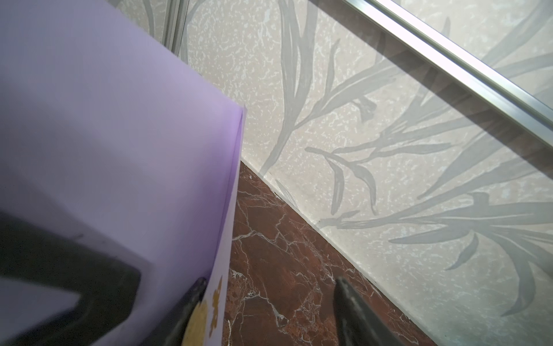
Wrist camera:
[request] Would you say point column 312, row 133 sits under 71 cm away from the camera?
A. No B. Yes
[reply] B.
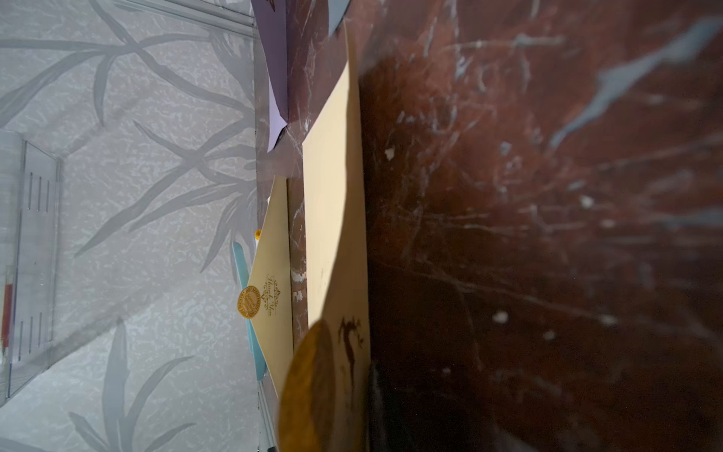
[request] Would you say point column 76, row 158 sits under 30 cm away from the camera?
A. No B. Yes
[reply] A.
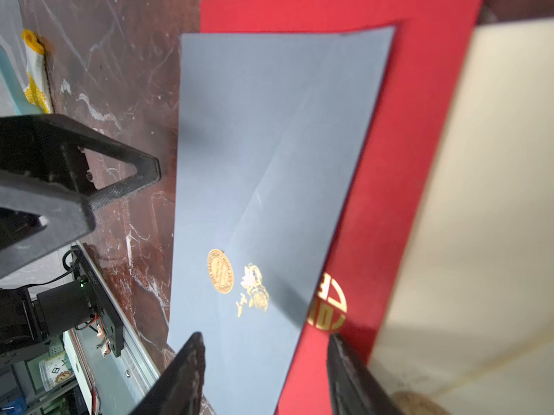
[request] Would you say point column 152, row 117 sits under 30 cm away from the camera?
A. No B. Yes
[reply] B.
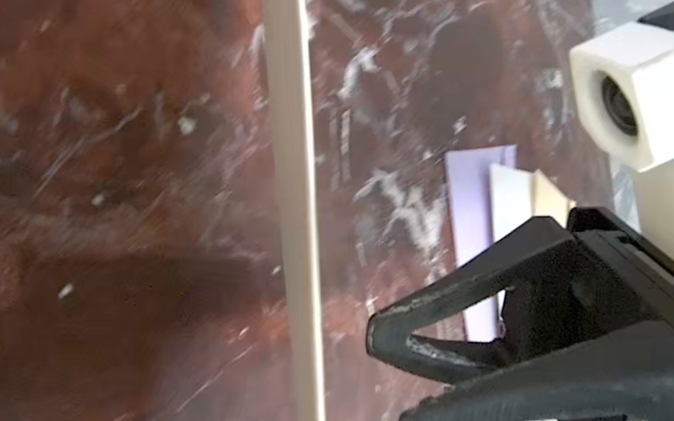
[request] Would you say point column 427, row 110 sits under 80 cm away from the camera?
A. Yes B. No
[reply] A.
